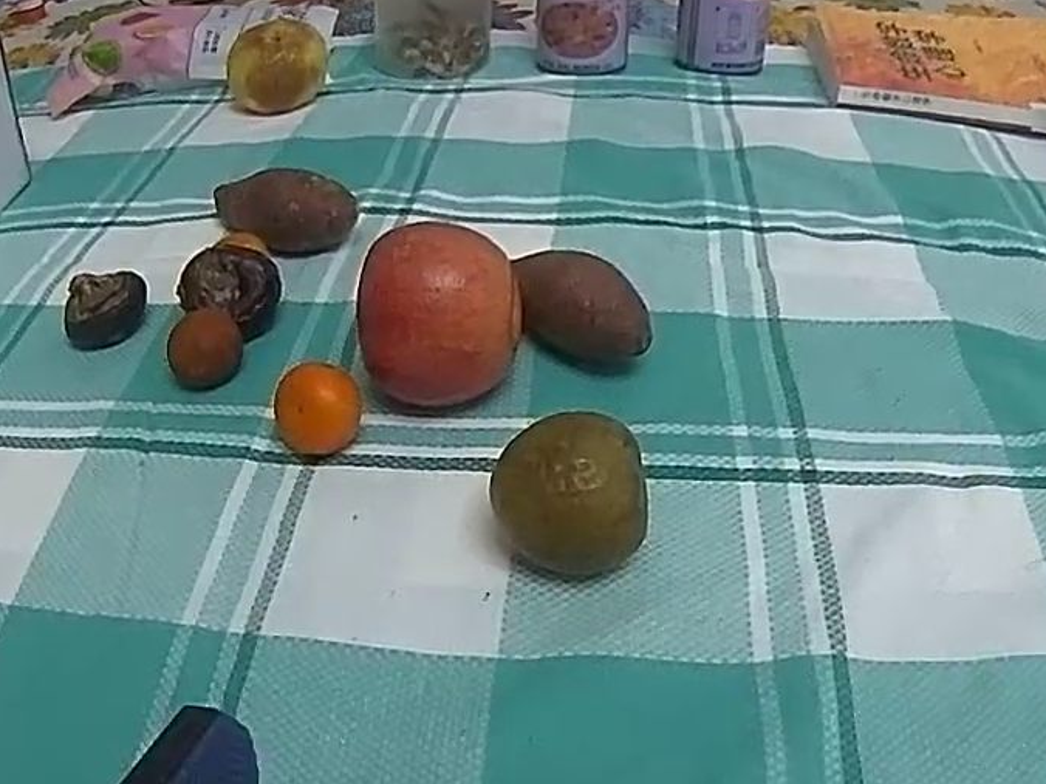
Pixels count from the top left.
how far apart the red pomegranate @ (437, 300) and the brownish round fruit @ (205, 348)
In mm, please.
Around 105 mm, point to point.
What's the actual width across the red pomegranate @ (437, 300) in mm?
It's about 56 mm across.
